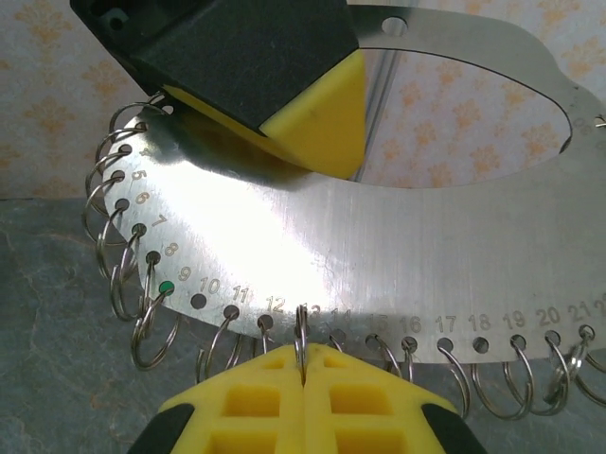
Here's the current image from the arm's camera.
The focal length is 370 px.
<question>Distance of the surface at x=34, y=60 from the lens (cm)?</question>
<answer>roughly 49.2 cm</answer>
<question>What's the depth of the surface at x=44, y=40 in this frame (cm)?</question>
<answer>roughly 48.8 cm</answer>
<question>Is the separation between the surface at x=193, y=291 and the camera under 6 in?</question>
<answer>yep</answer>
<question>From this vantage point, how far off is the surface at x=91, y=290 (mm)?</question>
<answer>roughly 384 mm</answer>
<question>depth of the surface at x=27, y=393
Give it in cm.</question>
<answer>roughly 27.7 cm</answer>
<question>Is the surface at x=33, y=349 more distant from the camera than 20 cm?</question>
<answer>yep</answer>
